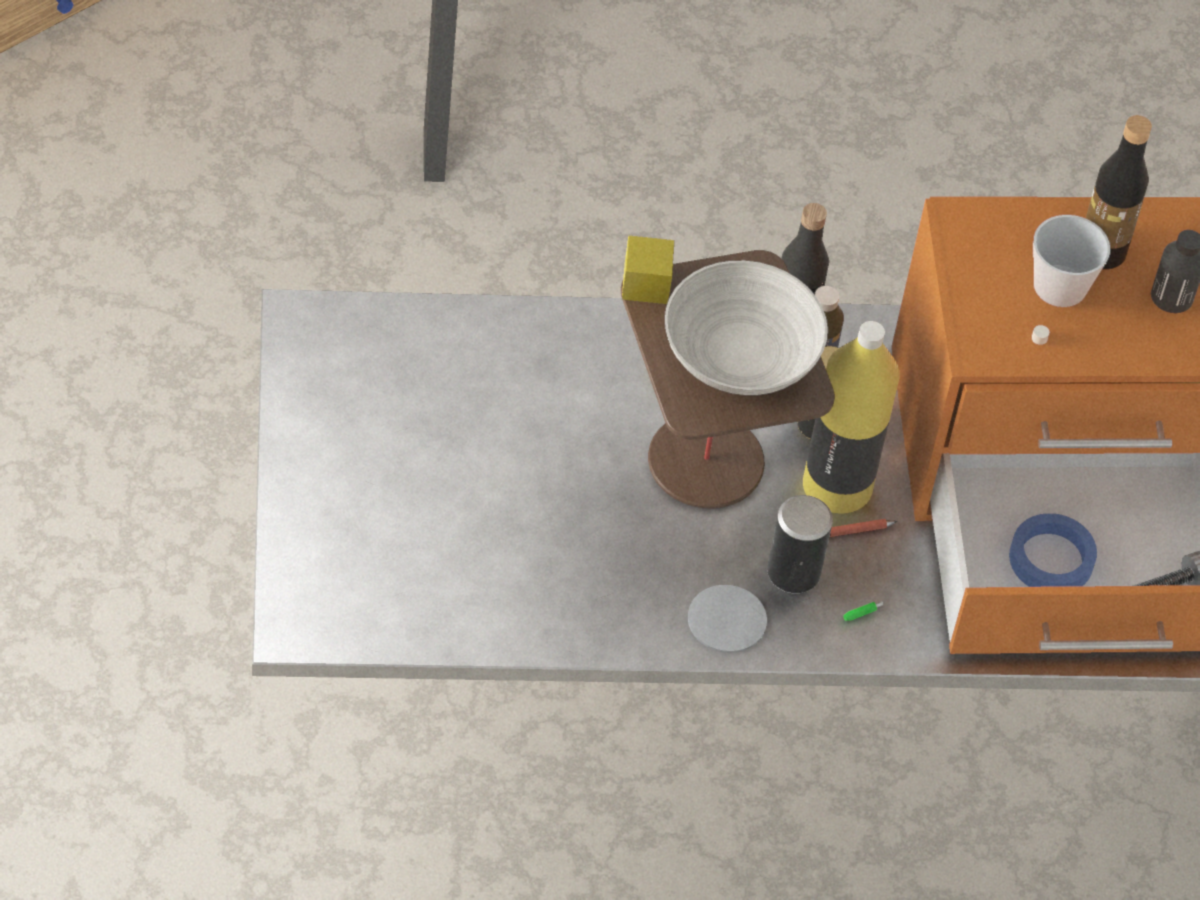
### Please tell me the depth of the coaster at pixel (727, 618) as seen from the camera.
467 cm

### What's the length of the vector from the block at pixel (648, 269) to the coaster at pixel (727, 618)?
43 cm

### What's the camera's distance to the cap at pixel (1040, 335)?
458 cm

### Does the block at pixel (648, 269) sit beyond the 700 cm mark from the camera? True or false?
false

